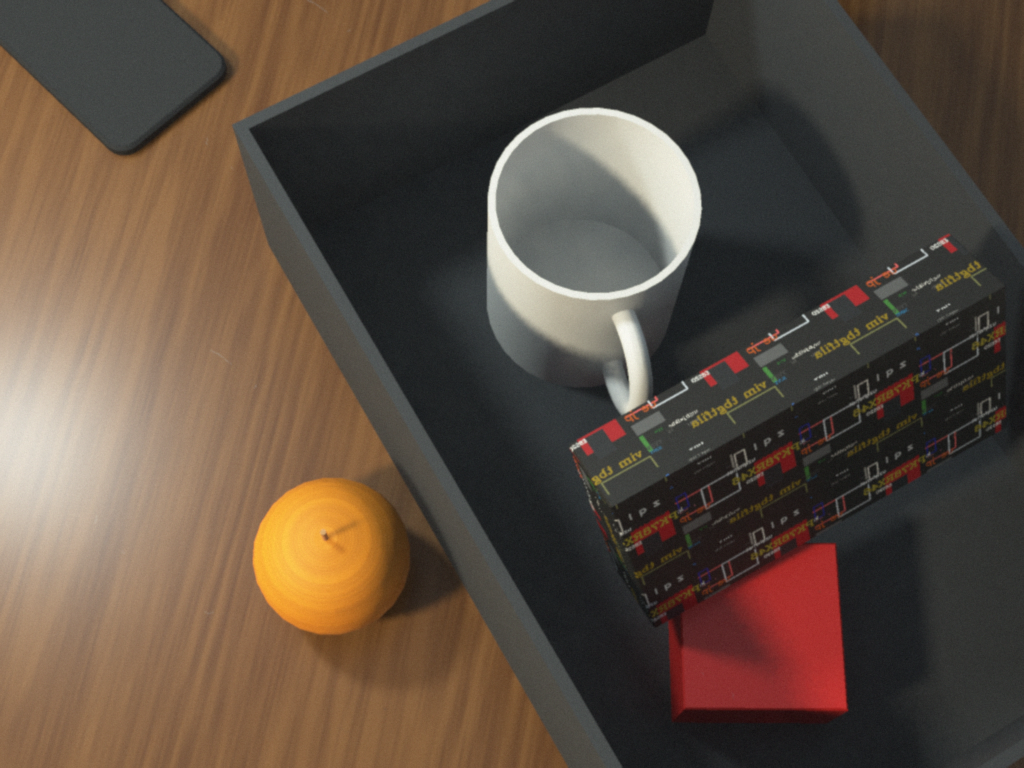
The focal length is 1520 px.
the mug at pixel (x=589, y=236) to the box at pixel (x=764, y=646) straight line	22.5cm.
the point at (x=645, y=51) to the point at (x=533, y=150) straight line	13.9cm.
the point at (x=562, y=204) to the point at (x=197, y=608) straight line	25.8cm.
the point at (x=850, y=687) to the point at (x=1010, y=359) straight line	16.3cm.
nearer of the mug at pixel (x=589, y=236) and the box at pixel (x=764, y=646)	The box.
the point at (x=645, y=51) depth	78.0cm.
